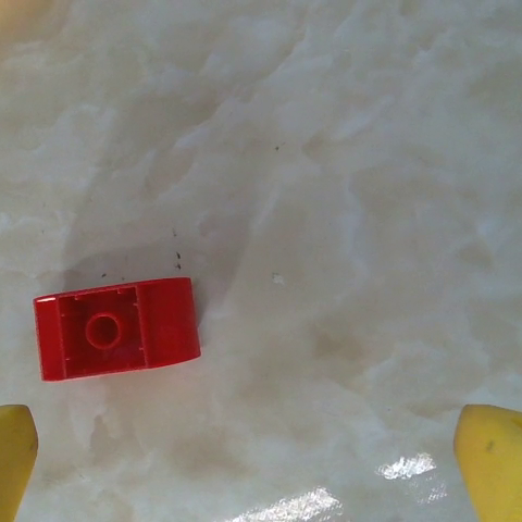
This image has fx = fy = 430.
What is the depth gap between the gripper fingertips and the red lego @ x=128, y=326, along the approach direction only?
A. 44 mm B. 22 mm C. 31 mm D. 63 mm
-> D. 63 mm
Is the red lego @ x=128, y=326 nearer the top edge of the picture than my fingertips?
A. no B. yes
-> B. yes
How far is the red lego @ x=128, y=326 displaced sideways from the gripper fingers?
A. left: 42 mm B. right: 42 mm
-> A. left: 42 mm
